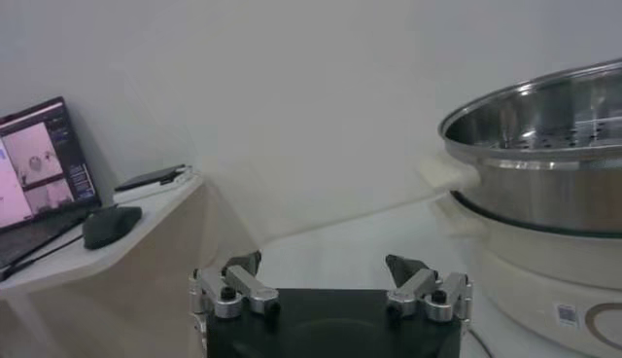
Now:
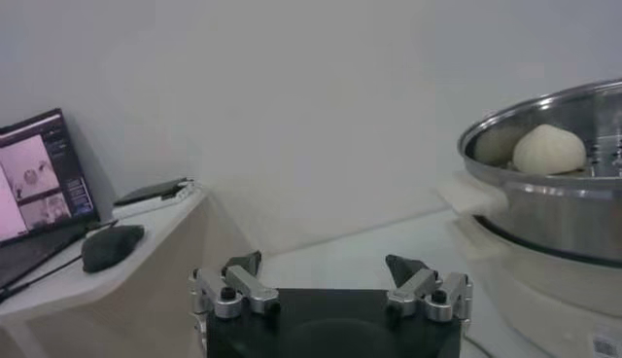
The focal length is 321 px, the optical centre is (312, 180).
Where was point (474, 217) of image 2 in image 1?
[452, 194]
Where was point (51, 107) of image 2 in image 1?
[53, 95]
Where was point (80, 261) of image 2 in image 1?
[81, 239]
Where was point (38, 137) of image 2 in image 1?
[42, 125]
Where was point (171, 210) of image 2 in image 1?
[169, 194]
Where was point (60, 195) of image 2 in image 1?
[64, 180]
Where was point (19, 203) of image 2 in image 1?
[25, 189]
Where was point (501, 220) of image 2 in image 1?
[475, 195]
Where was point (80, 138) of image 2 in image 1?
[82, 126]
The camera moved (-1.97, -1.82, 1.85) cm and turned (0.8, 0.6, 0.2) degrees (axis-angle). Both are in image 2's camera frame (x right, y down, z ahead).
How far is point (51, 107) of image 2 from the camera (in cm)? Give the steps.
Same point in image 1: (53, 95)
Lens distortion: small
With the camera's turn undone = (53, 95) rotated by (-0.8, -0.6, -0.2) degrees = (48, 100)
Shift in y = 100 − 107 = -7 px, too small to triangulate
Depth by eye ≈ 68.1 cm
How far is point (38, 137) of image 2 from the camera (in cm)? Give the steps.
Same point in image 1: (42, 125)
Lens distortion: small
With the camera's turn undone = (42, 125) rotated by (-0.8, -0.6, -0.2) degrees = (37, 130)
Shift in y = 130 − 137 = -7 px, too small to triangulate
Depth by eye ≈ 66.6 cm
